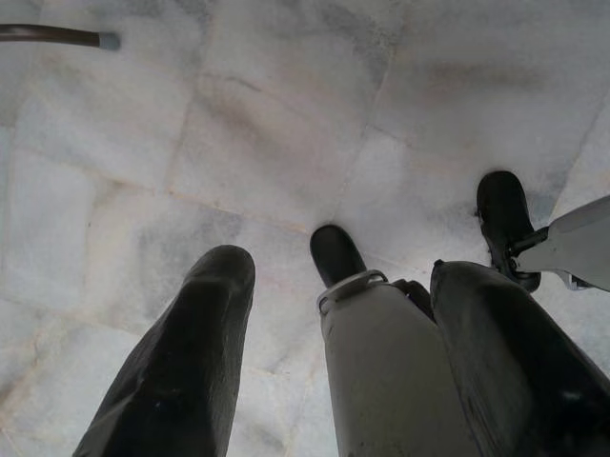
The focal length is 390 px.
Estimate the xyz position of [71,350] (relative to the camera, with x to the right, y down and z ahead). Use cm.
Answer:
(-42.0, 21.9, 67.5)

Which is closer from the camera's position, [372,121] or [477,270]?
[477,270]

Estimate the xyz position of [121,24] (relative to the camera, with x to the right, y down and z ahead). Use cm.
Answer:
(-30.1, -33.0, 61.6)

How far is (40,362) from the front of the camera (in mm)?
680

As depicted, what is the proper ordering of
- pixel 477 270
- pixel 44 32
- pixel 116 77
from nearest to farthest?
pixel 477 270, pixel 44 32, pixel 116 77

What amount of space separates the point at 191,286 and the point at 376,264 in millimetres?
579

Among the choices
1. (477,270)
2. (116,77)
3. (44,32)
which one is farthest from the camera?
(116,77)

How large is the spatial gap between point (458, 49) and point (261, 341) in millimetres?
570

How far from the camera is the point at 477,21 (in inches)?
23.06

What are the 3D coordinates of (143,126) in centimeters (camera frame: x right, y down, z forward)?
(-27.1, -16.8, 63.1)

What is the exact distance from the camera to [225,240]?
64.1cm

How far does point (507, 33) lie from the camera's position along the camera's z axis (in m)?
0.585

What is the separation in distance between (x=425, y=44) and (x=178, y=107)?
1.330 feet

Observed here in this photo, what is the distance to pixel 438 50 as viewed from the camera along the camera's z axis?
0.593m

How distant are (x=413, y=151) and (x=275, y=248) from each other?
0.272 meters

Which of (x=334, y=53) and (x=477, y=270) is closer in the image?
(x=477, y=270)

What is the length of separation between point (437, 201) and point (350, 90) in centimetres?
22.5

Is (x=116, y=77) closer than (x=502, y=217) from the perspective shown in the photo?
No

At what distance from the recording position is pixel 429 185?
61.5 cm

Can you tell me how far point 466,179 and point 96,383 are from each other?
726 millimetres

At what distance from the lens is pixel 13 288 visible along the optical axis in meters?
0.670

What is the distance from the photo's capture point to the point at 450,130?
604 millimetres

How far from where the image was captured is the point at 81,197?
0.648 metres
